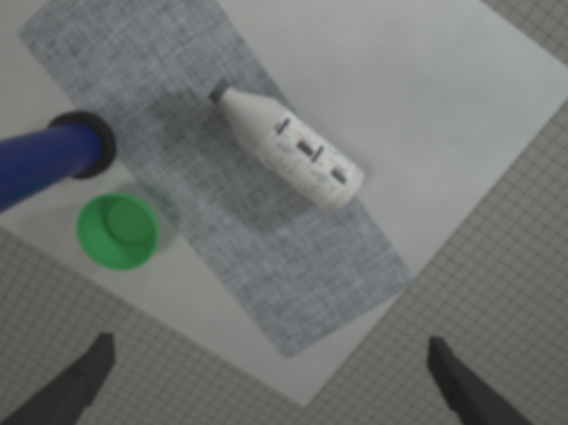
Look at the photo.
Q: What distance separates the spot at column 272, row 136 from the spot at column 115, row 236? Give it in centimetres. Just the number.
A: 27.4
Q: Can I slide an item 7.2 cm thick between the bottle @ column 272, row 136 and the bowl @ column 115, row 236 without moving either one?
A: yep
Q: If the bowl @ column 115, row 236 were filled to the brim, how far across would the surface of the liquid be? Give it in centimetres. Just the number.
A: 9.9
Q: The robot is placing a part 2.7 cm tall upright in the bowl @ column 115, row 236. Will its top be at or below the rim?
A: yep
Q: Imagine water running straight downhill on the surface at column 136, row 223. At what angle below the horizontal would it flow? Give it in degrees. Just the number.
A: 0
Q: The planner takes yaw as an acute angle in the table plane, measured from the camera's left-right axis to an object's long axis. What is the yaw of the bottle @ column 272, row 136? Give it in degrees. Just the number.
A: 39
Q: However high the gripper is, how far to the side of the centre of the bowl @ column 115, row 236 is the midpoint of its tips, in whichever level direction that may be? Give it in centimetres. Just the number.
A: 23.9
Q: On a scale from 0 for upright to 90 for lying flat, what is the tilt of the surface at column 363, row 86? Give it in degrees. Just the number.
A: 90
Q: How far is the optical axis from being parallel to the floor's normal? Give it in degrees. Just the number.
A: 19
